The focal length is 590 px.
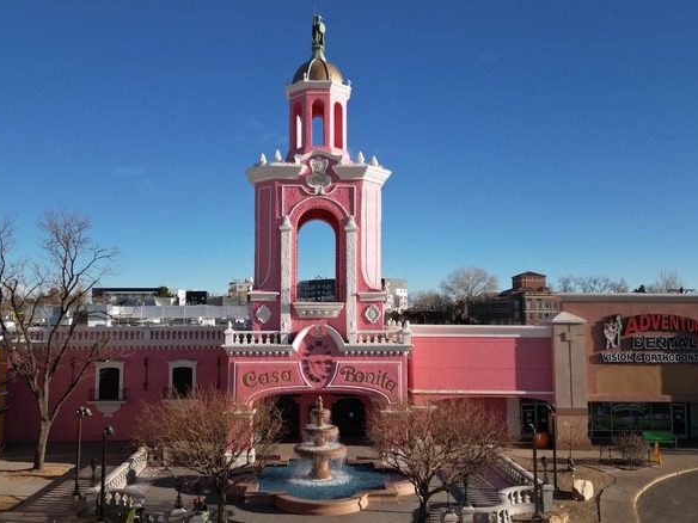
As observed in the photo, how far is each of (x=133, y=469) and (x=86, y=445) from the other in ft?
24.6

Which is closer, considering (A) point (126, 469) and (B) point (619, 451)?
(A) point (126, 469)

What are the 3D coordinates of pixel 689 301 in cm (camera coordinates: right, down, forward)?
(1765, 208, 3174)

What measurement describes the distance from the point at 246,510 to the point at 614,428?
21247mm

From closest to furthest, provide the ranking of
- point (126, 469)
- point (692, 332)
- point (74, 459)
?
1. point (126, 469)
2. point (74, 459)
3. point (692, 332)

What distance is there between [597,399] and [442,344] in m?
8.36

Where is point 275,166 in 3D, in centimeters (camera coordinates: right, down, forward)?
(-345, -444, 2748)

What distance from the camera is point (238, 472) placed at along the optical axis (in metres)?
22.3

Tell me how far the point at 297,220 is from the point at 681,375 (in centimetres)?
2126

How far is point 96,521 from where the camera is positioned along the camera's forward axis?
1870 cm

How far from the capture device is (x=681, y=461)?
2873cm

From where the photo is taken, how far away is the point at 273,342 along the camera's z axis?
27.1 meters

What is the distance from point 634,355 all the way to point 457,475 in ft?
54.5

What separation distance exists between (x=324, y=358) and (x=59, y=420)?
15.2 m

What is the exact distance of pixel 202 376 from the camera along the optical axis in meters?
31.0

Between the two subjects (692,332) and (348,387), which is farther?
(692,332)

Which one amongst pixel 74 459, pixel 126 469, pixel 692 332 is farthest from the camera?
pixel 692 332

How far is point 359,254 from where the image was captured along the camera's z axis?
1099 inches

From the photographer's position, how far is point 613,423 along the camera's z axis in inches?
1266

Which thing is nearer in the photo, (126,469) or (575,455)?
(126,469)

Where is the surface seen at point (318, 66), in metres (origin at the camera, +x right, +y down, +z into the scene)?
(-1.53, -9.69, 29.27)

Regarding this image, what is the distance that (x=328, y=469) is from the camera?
925 inches

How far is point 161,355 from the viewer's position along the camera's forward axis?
31.0 meters
